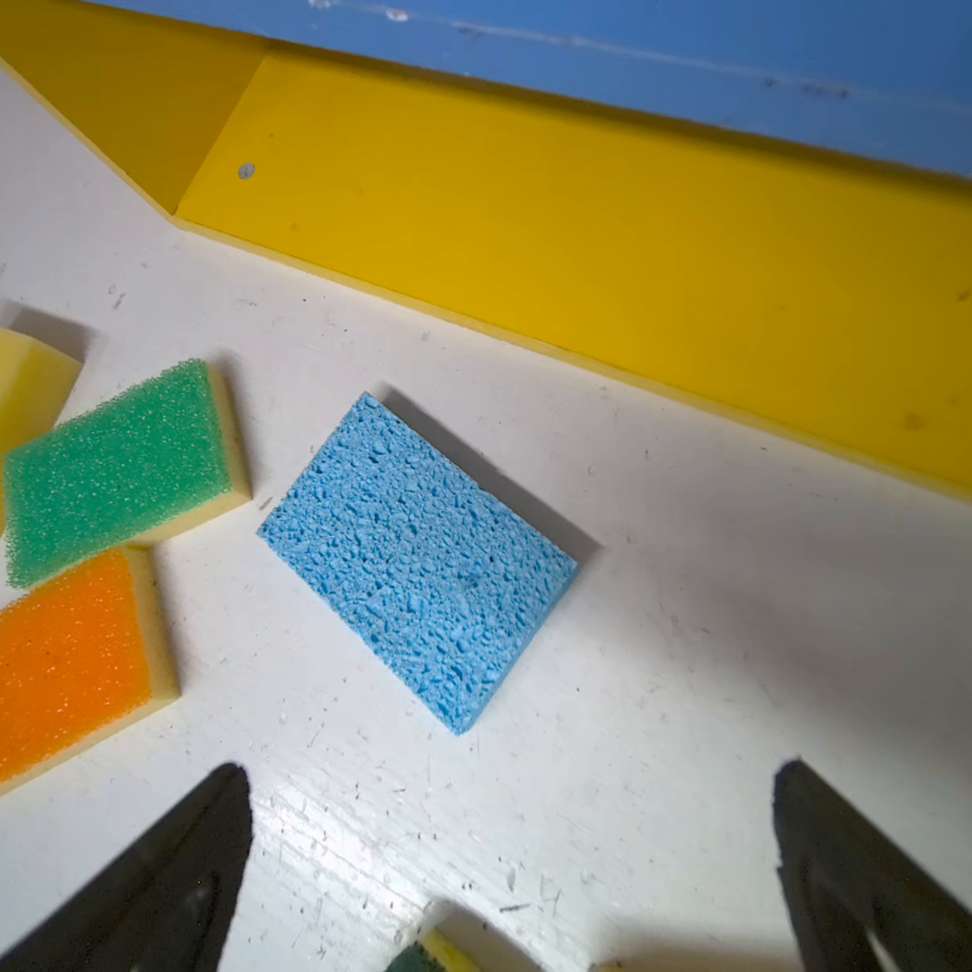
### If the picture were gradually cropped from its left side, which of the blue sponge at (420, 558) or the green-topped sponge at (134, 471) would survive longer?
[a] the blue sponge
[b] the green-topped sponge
a

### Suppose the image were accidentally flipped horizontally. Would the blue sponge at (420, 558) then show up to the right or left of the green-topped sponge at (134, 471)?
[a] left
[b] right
a

